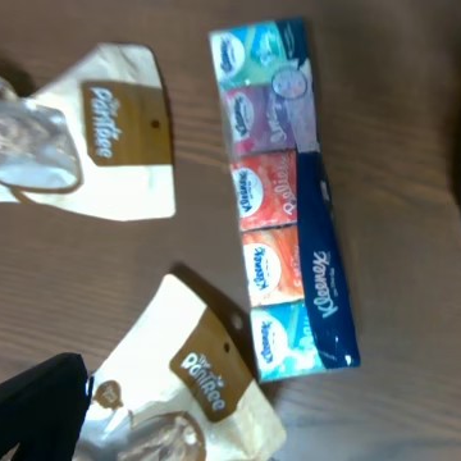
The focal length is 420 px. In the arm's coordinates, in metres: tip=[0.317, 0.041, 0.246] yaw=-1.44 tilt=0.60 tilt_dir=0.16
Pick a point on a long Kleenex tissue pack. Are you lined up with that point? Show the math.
Long Kleenex tissue pack: at (302, 328)
Where the gripper would land if lowered vertically: (286, 320)
Error right in the image ≈ 0.011 m
Error up in the image ≈ -0.006 m
Image right, in the arm's axes = (cos(yaw), sin(yaw)) = (cos(-1.44), sin(-1.44)) = (0.130, -0.991)
Image up, in the arm's axes = (-sin(yaw), cos(yaw)) = (0.991, 0.130)
Move = error right * image right + error up * image up = 0.011 * (0.130, -0.991) + (-0.006) * (0.991, 0.130) = (-0.005, -0.012) m
Goal = tip + move = (0.317, 0.041) + (-0.005, -0.012) = (0.312, 0.029) m
Distance to move = sqrt((-0.005)^2 + (-0.012)^2) = 0.013 m
Lined up (within 0.02 m)? 0.013 < 0.02, so yes
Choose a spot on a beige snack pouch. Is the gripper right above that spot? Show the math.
Beige snack pouch: at (181, 409)
Where the gripper would land if lowered vertically: (286, 320)
Error right in the image ≈ -0.080 m
Error up in the image ≈ -0.069 m
Image right, in the arm's axes = (cos(yaw), sin(yaw)) = (cos(-1.44), sin(-1.44)) = (0.130, -0.991)
Image up, in the arm's axes = (-sin(yaw), cos(yaw)) = (0.991, 0.130)
Move = error right * image right + error up * image up = -0.080 * (0.130, -0.991) + (-0.069) * (0.991, 0.130) = (-0.079, 0.070) m
Goal = tip + move = (0.317, 0.041) + (-0.079, 0.070) = (0.238, 0.111) m
Distance to move = sqrt((-0.079)^2 + 0.070^2) = 0.106 m
Lined up (within 0.02 m)? 0.106 >= 0.02, so no
